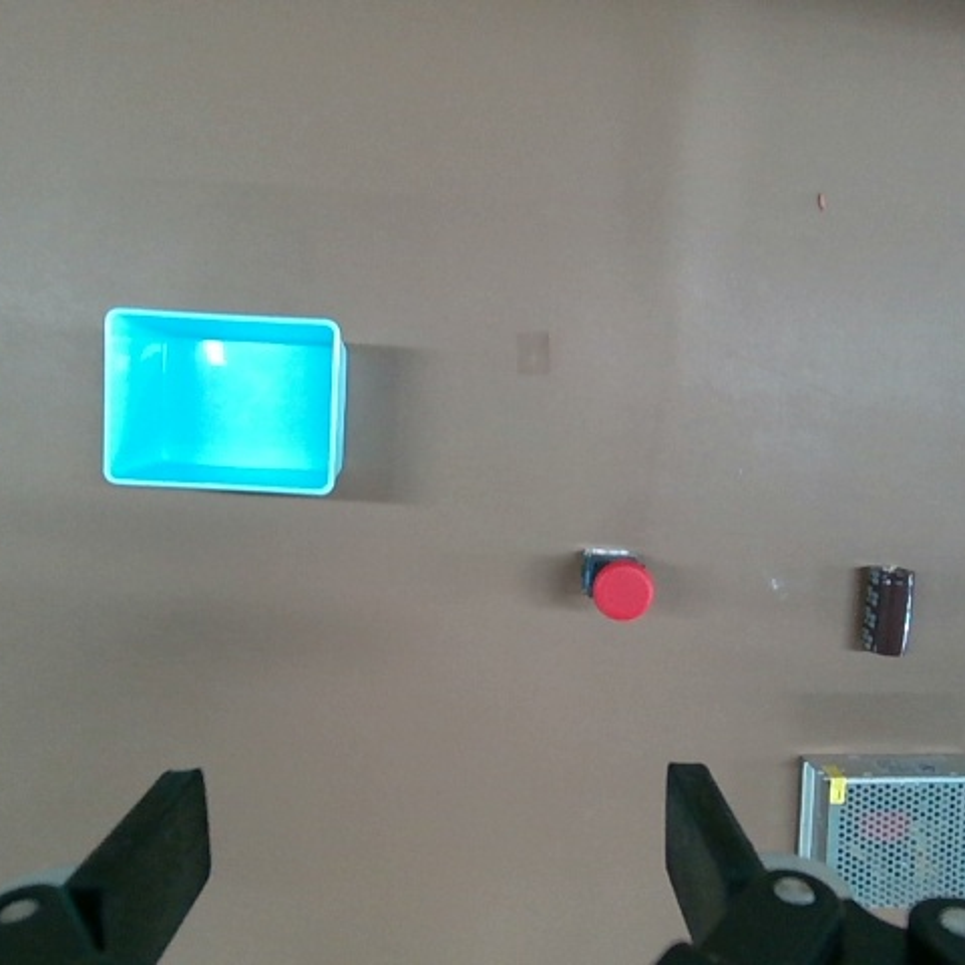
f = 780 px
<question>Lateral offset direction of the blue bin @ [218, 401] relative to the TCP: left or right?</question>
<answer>Confirmed: left.</answer>
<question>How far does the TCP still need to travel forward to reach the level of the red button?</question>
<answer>The red button is 12.7 in ahead.</answer>
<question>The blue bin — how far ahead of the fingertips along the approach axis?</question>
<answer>About 15.6 in.</answer>
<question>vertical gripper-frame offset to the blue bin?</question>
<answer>Around 3.6 in up, I think.</answer>
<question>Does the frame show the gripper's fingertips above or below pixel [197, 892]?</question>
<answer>In the frame, the gripper's fingertips are above pixel [197, 892].</answer>
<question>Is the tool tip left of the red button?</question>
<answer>yes</answer>
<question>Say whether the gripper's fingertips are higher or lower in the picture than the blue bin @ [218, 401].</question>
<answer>In the picture, the gripper's fingertips appear lower than the blue bin @ [218, 401].</answer>
